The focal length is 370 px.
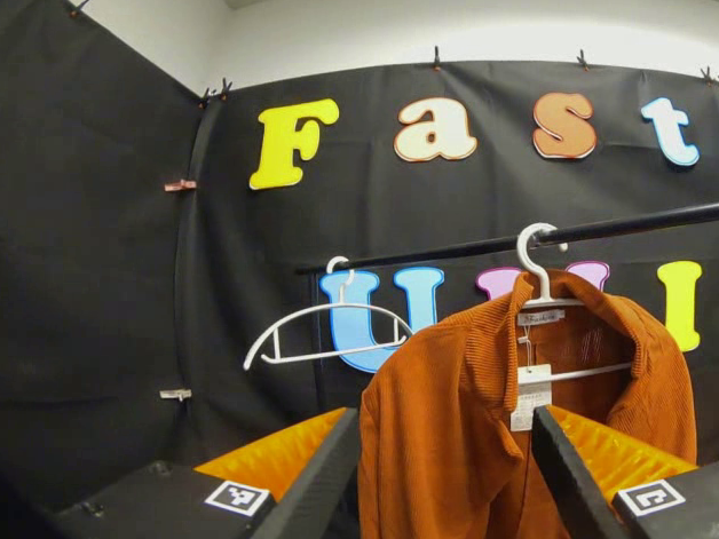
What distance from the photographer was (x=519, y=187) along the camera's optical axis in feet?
2.935

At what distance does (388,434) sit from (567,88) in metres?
1.171

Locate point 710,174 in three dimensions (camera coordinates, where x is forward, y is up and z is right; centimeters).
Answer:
(70.4, 32.7, 106.6)

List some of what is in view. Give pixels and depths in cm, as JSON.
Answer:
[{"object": "rust-orange corduroy jacket", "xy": [505, 448], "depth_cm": 31.3}]

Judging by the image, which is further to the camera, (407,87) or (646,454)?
(407,87)

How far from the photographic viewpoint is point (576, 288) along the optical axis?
336 mm

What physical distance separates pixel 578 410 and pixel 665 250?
734mm

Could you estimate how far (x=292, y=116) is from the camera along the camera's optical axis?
1102 millimetres

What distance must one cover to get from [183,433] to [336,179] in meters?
1.002

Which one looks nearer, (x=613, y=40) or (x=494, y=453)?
(x=494, y=453)

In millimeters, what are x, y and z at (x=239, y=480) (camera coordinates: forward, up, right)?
(93, -74, -42)

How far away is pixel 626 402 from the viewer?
0.290m

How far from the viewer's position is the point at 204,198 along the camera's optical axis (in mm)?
1120

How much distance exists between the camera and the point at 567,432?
10.8 centimetres

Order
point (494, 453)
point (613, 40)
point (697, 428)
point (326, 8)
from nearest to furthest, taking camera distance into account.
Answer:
point (494, 453), point (697, 428), point (613, 40), point (326, 8)

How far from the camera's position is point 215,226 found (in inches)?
43.30

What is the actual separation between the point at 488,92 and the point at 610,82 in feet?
1.421

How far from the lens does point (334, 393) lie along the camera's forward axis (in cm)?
95.3
